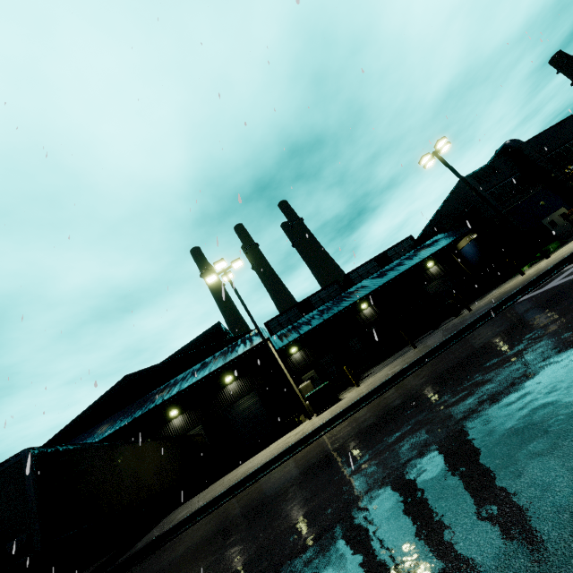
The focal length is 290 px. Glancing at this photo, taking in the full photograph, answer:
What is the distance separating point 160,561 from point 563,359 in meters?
9.64

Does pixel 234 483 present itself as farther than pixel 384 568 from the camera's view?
Yes

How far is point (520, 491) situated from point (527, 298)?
10.5 m

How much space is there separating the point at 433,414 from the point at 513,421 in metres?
1.94

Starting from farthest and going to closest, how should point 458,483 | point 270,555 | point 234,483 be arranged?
point 234,483
point 270,555
point 458,483

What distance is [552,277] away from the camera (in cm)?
1122

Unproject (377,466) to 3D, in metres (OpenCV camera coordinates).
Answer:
(1.37, 2.72, 4.32)

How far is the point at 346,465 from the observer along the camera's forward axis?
5.27 metres

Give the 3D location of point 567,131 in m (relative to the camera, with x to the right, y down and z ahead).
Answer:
(29.82, -16.50, 30.44)

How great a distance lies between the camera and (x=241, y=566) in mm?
3996

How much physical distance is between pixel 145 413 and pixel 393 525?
61.6 ft

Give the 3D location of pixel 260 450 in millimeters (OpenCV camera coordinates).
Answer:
(-2044, 12714, 22172)

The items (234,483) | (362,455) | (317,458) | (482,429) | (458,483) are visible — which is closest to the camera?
(458,483)

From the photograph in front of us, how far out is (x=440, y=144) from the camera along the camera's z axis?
19.3 meters

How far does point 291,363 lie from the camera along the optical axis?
30.2 metres

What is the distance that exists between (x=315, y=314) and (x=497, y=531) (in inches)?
1100

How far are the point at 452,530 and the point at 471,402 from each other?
268 centimetres

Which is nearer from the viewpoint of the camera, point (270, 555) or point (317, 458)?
point (270, 555)

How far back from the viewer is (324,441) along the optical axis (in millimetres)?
8578

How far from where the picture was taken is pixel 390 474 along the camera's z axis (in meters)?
3.81

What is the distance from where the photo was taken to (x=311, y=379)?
97.5 feet

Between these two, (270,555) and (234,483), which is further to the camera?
(234,483)

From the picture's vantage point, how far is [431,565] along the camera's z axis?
204cm
